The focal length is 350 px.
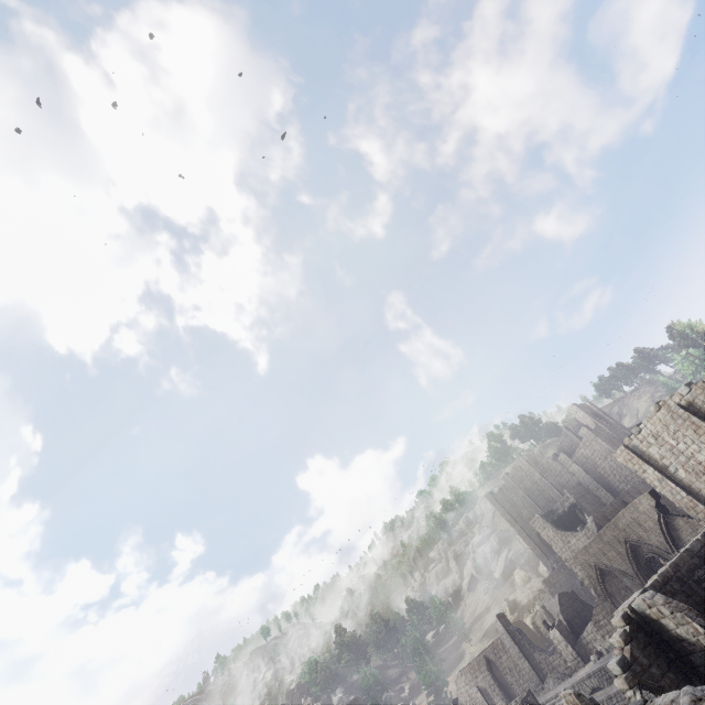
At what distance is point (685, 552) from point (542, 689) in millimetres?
23032

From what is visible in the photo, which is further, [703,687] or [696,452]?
[696,452]

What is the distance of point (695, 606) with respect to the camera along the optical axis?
1811cm

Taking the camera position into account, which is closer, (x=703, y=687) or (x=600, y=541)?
(x=703, y=687)

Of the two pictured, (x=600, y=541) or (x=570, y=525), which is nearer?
(x=600, y=541)

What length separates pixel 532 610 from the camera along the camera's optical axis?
204 ft

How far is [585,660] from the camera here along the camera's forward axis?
1194 inches

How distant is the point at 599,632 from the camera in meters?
29.5

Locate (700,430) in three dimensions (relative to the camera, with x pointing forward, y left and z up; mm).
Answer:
(21172, -20874, -4664)

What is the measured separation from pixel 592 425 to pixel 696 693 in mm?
52947

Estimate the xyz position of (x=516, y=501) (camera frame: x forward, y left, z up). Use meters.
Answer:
(55.91, -25.94, -23.67)

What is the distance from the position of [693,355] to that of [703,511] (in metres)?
40.0

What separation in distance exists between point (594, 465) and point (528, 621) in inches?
1345

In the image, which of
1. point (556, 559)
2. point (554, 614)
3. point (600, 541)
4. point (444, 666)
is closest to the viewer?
point (600, 541)

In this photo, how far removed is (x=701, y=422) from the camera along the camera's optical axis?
68.9ft

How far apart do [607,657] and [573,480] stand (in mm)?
25213

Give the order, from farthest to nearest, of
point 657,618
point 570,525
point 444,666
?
point 444,666 → point 570,525 → point 657,618

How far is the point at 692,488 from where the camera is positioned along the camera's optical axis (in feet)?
74.7

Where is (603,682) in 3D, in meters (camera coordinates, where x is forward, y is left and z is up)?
(26.17, -18.61, -24.50)

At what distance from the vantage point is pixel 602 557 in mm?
28938

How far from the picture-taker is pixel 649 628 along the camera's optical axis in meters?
17.1

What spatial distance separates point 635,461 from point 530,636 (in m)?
43.5

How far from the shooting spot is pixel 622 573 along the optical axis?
1088 inches
